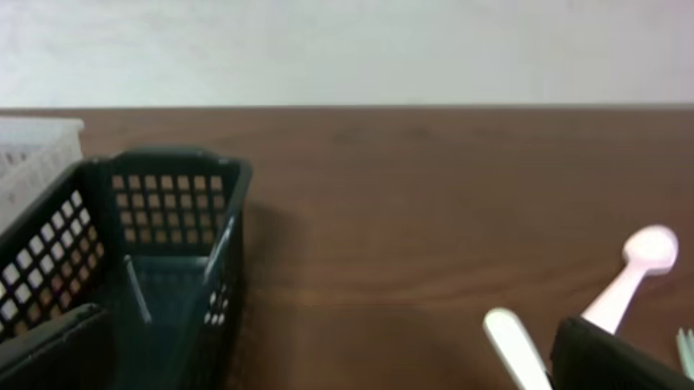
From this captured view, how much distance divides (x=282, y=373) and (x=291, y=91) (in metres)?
0.40

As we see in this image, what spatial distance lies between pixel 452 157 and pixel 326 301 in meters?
0.24

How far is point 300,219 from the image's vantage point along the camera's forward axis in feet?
1.33

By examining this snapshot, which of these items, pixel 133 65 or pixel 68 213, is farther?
pixel 133 65

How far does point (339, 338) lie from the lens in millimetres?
301

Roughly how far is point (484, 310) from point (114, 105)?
1.755 ft

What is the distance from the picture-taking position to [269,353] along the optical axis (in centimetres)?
29.1

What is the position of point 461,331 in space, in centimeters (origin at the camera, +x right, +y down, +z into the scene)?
(7.3, 8.8, 30.6)

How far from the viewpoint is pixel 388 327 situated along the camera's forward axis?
1.014 feet

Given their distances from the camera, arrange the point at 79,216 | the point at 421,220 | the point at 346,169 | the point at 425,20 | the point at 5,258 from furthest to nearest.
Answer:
the point at 425,20 > the point at 346,169 > the point at 421,220 > the point at 79,216 > the point at 5,258

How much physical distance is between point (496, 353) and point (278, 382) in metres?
0.13

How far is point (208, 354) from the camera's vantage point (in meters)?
0.25

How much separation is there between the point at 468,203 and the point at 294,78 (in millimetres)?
289

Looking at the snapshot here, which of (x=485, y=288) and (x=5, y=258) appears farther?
(x=485, y=288)

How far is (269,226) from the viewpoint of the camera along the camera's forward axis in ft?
1.30

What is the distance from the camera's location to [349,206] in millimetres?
421

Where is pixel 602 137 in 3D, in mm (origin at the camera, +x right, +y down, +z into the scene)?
(290, -66, 536)

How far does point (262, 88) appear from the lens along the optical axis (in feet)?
1.97

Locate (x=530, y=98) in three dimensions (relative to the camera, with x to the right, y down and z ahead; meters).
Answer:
(0.240, -0.127, 0.615)

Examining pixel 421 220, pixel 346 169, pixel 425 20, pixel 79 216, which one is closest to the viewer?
pixel 79 216

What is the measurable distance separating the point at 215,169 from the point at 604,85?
1.722 ft

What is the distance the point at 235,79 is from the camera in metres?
0.59

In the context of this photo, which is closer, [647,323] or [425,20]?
[647,323]
